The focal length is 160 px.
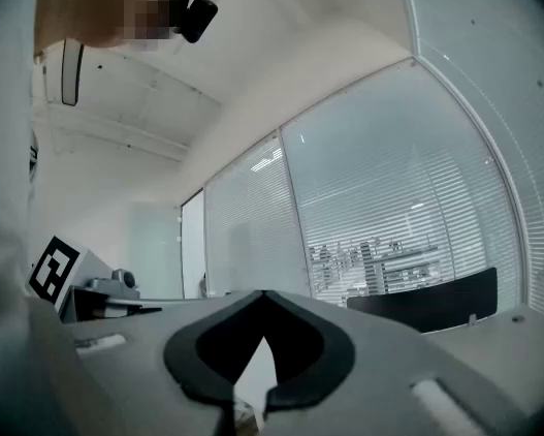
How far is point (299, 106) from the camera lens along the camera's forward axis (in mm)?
1092

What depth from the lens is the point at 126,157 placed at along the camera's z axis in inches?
74.23

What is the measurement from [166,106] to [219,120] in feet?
2.775

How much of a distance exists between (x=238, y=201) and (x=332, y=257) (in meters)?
0.931

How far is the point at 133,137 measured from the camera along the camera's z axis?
1.870 meters

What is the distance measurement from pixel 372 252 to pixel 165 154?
3.093m

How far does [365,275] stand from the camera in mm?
738

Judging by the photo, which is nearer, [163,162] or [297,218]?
[297,218]

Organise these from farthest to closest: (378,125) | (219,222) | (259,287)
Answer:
(219,222) → (259,287) → (378,125)

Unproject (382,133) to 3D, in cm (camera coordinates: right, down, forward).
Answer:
(63.9, -47.5, 72.5)

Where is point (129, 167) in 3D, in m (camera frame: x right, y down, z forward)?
(-2.295, -0.793, 1.900)

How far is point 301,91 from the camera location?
109.2 cm

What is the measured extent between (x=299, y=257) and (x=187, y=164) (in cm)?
234.9

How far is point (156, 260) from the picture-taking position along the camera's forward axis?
6.250ft

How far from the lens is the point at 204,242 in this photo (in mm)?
1683

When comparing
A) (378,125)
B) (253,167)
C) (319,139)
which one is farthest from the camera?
(253,167)

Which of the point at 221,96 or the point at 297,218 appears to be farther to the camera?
the point at 221,96

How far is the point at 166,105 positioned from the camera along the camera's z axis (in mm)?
1657

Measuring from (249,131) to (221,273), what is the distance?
1442 mm

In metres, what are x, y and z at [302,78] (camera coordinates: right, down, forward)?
(0.289, -1.244, 1.093)

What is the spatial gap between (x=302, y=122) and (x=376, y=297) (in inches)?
48.50

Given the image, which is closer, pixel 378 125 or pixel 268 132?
pixel 378 125

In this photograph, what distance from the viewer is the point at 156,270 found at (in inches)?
73.75
